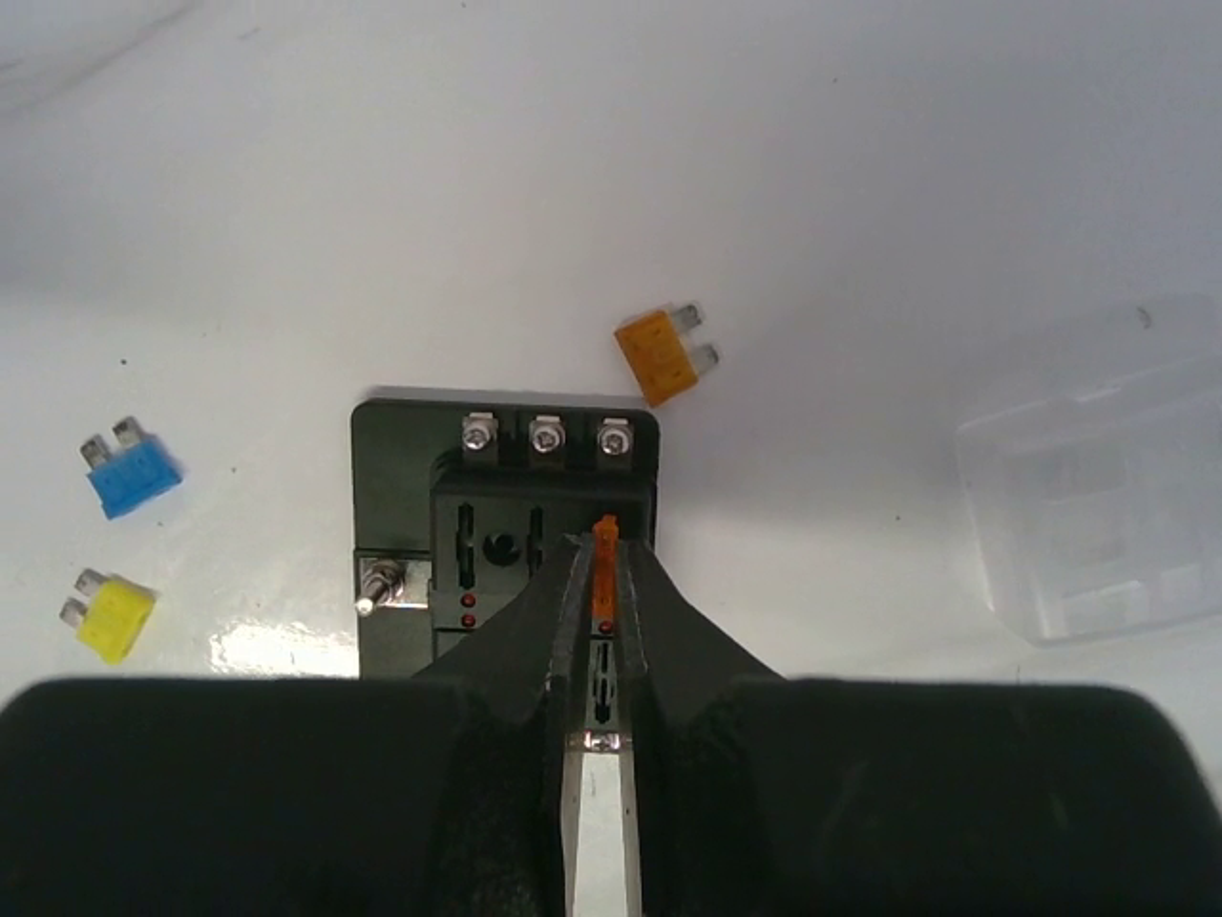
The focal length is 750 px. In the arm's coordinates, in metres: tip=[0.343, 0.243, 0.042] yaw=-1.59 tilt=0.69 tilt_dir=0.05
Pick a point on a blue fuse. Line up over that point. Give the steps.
Blue fuse: pixel (128, 476)
Spot straight below the gripper: (599, 517)
Gap right in the image ≈ -0.111 m
Gap up in the image ≈ 0.009 m
Image right, in the arm's axes = (cos(yaw), sin(yaw)) = (cos(-1.59), sin(-1.59)) = (-0.019, -1.000)
Image up, in the arm's axes = (-sin(yaw), cos(yaw)) = (1.000, -0.019)
Move = gap right · image right + gap up · image up = -0.111 · (-0.019, -1.000) + 0.009 · (1.000, -0.019) = (0.011, 0.111) m
New position = tip + move = (0.343, 0.243) + (0.011, 0.111) = (0.354, 0.354) m
Length of the move = √(0.011² + 0.111²) = 0.112 m
Lined up before moving (within 0.02 m)? 0.112 ≥ 0.02, so no
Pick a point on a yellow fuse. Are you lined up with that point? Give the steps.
Yellow fuse: pixel (107, 625)
Spot straight below the gripper: (599, 517)
Gap right in the image ≈ -0.122 m
Gap up in the image ≈ -0.029 m
Image right, in the arm's axes = (cos(yaw), sin(yaw)) = (cos(-1.59), sin(-1.59)) = (-0.019, -1.000)
Image up, in the arm's axes = (-sin(yaw), cos(yaw)) = (1.000, -0.019)
Move = gap right · image right + gap up · image up = -0.122 · (-0.019, -1.000) + (-0.029) · (1.000, -0.019) = (-0.027, 0.123) m
New position = tip + move = (0.343, 0.243) + (-0.027, 0.123) = (0.316, 0.366) m
Length of the move = √((-0.027)² + 0.123²) = 0.126 m
Lined up (within 0.02 m)? 0.126 ≥ 0.02, so no
